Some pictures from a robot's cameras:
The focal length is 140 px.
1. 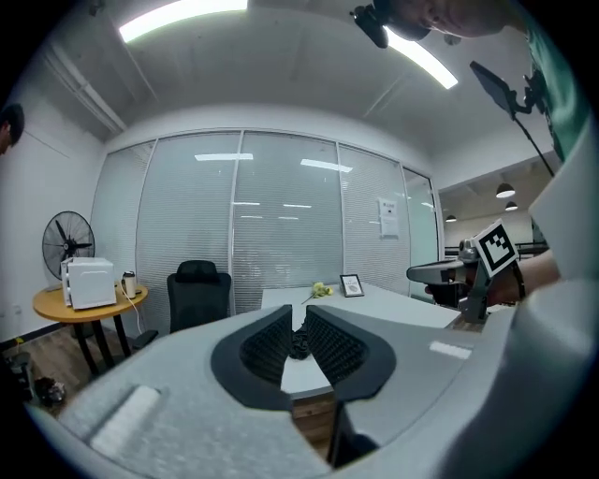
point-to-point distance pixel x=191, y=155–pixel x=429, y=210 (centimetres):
366.5
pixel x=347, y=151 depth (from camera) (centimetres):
160.3
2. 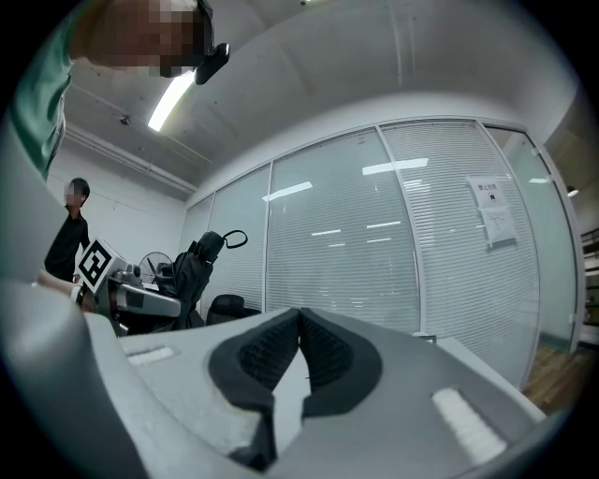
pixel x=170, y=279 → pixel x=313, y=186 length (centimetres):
114.3
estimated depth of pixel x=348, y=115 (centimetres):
118.8
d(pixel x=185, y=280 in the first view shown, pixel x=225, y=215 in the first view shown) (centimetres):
66.6
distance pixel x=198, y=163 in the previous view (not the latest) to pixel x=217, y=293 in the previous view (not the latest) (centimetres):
129.2
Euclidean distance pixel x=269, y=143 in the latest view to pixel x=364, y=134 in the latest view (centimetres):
118.1
